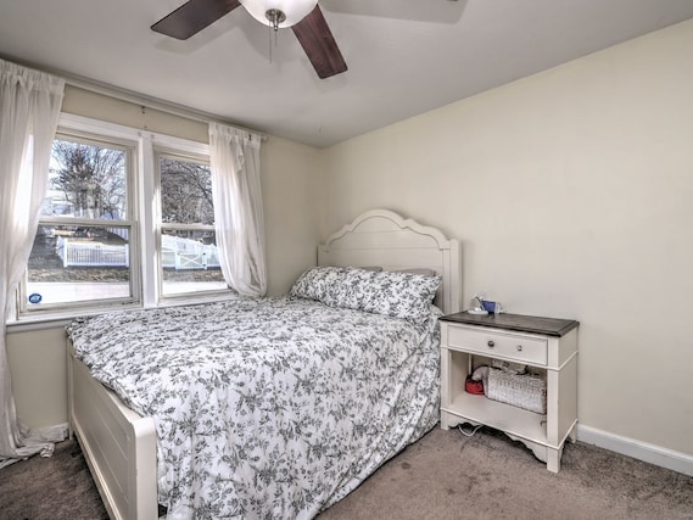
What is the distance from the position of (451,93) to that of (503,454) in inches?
92.8

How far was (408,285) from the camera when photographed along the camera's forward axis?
2319mm

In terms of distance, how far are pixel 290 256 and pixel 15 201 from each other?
6.50ft

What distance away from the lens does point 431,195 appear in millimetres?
2723

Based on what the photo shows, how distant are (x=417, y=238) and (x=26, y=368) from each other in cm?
272

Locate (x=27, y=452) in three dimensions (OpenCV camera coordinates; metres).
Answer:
(-1.80, 1.09, 1.94)

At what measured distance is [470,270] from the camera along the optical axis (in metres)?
2.48

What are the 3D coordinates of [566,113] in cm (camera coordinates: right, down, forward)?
(135, -90, 204)

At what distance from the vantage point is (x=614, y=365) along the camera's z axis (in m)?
1.89

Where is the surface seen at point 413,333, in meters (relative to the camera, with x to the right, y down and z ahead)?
(0.43, 0.47, 2.14)

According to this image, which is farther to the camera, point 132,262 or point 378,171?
point 378,171

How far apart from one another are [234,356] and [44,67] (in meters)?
2.19

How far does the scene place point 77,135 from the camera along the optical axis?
2.28m

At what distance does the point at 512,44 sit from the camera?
6.04 feet

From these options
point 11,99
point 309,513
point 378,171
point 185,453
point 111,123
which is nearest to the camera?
point 185,453

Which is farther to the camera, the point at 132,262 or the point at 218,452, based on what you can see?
the point at 132,262

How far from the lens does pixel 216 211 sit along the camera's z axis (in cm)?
278

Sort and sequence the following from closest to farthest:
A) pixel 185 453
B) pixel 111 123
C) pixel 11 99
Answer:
pixel 185 453 < pixel 11 99 < pixel 111 123

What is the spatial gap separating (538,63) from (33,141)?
3.08m

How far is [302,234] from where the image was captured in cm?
351

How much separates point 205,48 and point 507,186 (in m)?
2.04

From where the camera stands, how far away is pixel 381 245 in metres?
2.97

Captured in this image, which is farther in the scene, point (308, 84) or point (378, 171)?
point (378, 171)
